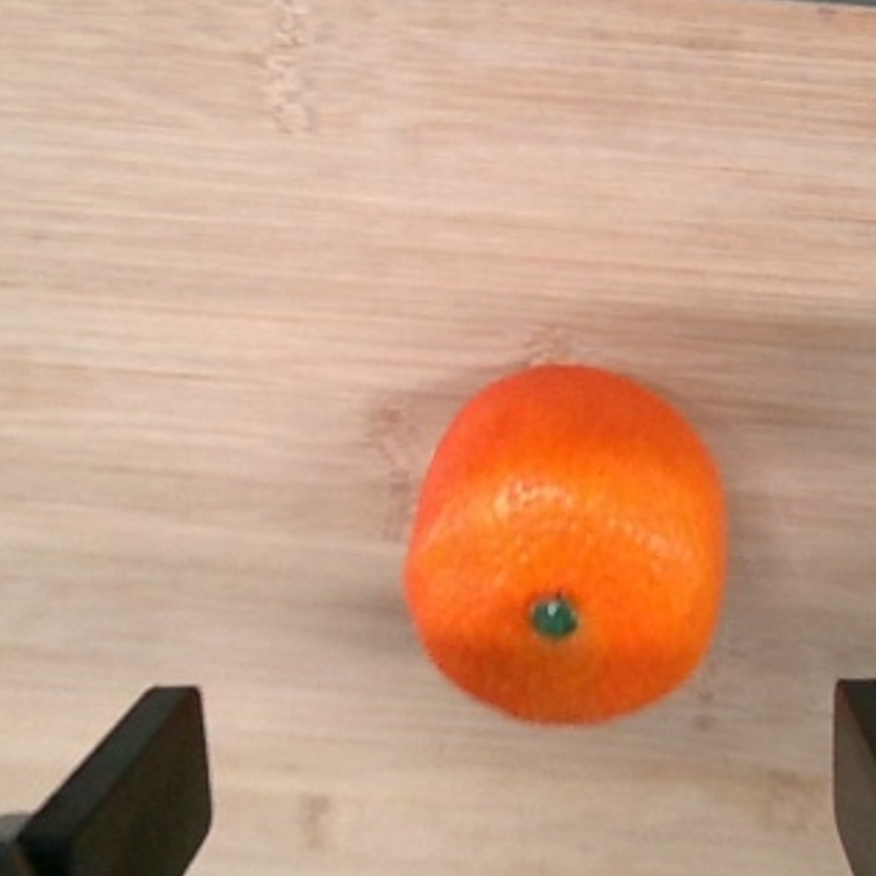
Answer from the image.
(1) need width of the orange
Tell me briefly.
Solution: Maybe 0.059 meters.
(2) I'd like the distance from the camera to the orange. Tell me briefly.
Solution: Depth: 0.196 meters.
